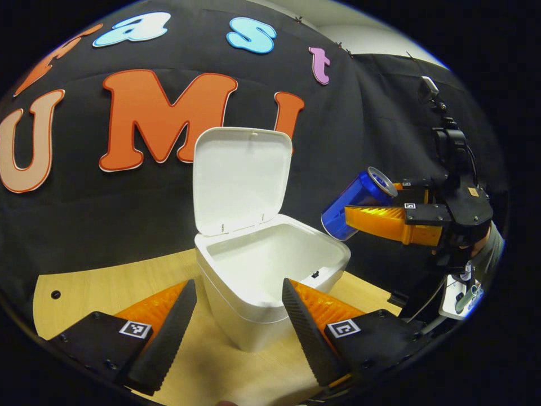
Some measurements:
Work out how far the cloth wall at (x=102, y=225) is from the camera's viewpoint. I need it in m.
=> It's roughly 0.371 m from the lens.
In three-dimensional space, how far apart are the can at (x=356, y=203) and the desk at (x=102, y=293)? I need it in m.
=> 0.764 m or so.
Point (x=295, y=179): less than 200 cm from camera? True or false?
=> true
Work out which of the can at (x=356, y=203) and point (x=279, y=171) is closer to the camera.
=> That's the can at (x=356, y=203).
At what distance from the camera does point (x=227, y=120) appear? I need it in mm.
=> 521 mm from the camera.
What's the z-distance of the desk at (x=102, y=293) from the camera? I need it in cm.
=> Around 32.1 cm.
